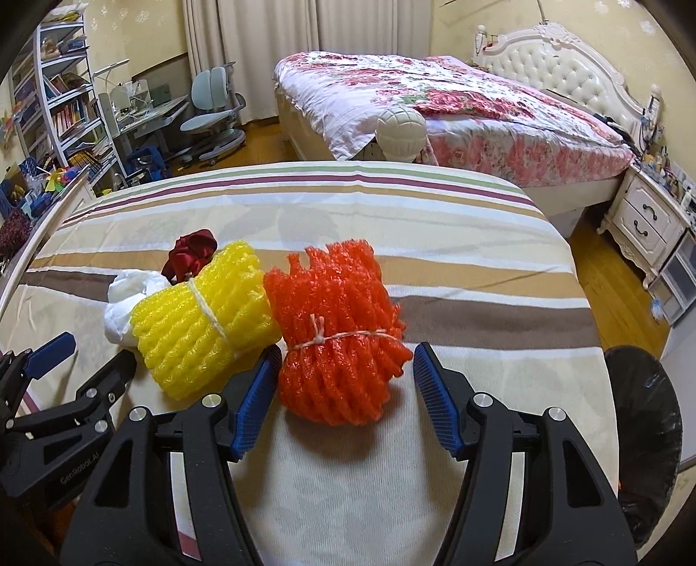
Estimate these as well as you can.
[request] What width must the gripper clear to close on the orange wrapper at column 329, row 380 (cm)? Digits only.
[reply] 4.5
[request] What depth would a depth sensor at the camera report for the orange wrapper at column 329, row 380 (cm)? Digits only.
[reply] 8.2
